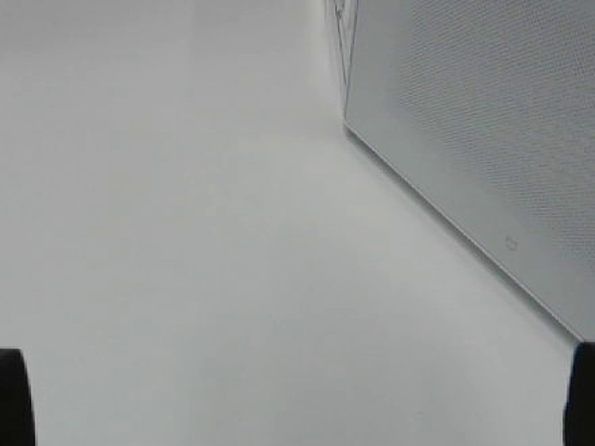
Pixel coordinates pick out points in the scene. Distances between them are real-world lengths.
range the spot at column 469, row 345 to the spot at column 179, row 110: 300 mm
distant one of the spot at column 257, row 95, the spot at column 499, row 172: the spot at column 257, row 95
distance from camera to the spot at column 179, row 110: 550 mm
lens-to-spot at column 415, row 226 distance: 467 mm
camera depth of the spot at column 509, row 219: 406 mm
